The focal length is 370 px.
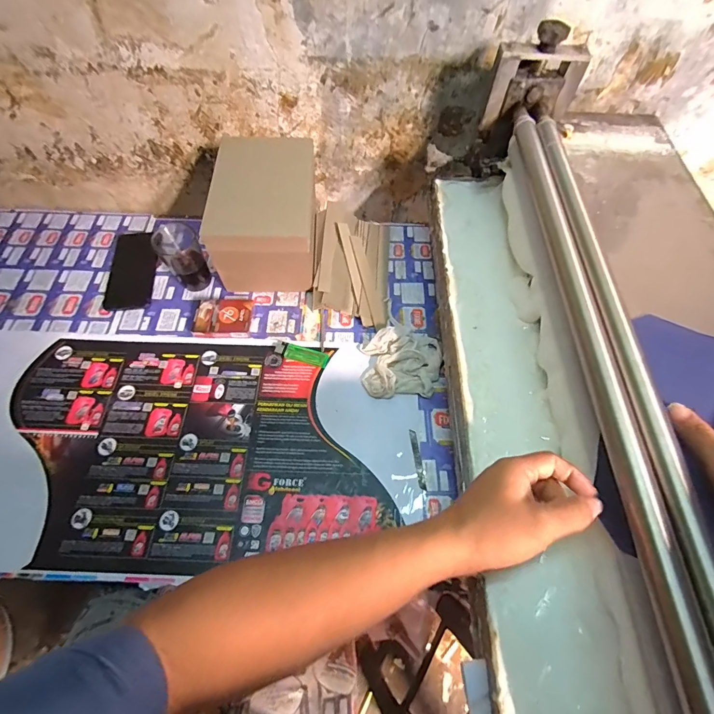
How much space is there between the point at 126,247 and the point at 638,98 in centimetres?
92.6

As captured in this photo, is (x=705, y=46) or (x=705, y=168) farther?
(x=705, y=168)

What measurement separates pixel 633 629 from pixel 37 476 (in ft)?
2.215

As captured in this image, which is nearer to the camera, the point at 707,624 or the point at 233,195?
the point at 707,624

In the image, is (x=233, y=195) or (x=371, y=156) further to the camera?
(x=371, y=156)

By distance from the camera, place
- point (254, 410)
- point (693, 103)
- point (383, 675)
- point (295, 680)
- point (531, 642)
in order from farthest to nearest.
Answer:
point (383, 675) > point (693, 103) > point (254, 410) > point (295, 680) > point (531, 642)

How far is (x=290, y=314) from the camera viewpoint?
61.3 cm

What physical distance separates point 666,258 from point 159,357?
0.689 metres

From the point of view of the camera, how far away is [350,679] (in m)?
0.439

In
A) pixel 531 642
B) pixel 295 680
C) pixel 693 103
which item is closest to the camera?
pixel 531 642

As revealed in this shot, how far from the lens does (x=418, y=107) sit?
2.098 ft

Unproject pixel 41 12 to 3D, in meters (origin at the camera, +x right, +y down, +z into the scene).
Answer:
(-0.440, -0.481, 0.519)

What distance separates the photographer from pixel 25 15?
529 millimetres

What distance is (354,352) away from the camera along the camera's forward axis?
57.8cm

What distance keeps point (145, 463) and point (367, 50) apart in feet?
2.237

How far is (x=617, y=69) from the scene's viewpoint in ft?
1.961

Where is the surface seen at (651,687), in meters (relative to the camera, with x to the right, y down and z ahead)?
(0.214, 0.240, 0.271)

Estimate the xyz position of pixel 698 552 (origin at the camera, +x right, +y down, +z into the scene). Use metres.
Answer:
(0.242, 0.138, 0.264)

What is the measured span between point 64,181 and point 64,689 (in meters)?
0.873

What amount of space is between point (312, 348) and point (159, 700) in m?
0.424

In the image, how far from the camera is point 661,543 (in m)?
0.265

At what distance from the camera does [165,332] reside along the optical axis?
1.976 feet

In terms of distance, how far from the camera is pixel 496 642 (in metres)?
0.320
